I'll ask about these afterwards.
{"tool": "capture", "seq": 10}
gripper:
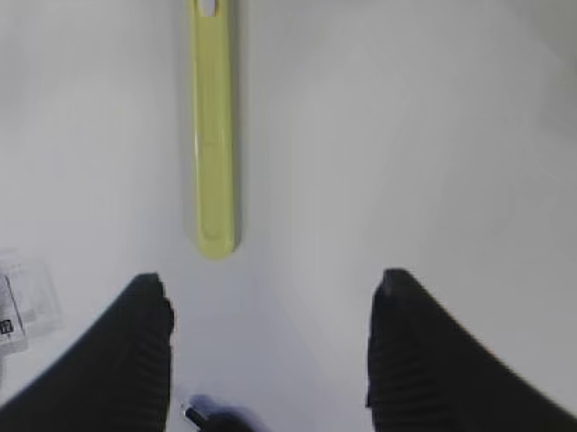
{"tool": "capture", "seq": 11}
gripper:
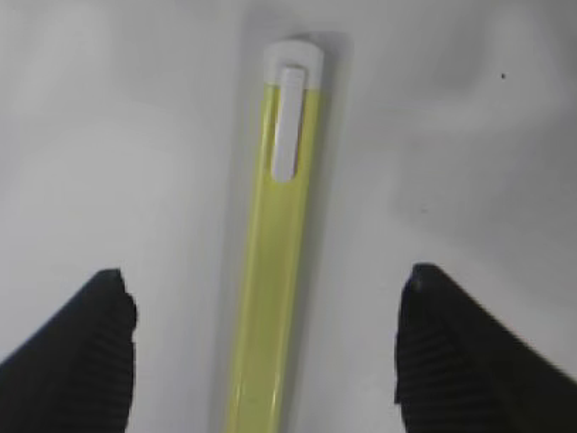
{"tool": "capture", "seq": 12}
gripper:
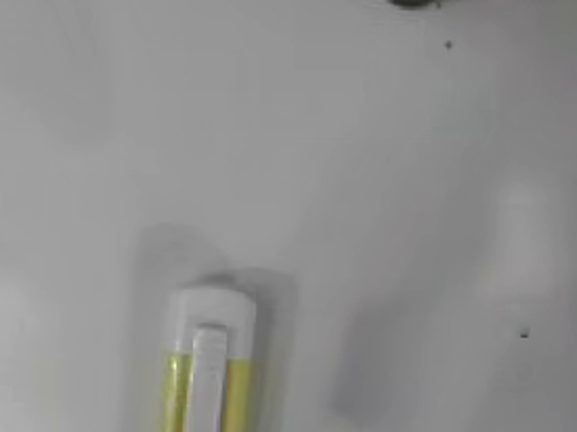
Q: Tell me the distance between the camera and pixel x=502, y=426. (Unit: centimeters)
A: 19.0 centimetres.
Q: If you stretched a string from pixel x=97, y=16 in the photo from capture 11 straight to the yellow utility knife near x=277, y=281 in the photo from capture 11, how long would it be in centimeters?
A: 8.7 centimetres.
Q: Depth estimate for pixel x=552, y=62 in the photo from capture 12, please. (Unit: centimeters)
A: 19.1 centimetres.
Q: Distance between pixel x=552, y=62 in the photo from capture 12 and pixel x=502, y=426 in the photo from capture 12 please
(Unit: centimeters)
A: 6.6 centimetres.
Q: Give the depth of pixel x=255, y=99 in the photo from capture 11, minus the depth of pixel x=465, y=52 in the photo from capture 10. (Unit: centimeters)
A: -6.7 centimetres.
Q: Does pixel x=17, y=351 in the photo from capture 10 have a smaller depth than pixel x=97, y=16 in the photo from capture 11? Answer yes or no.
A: No.
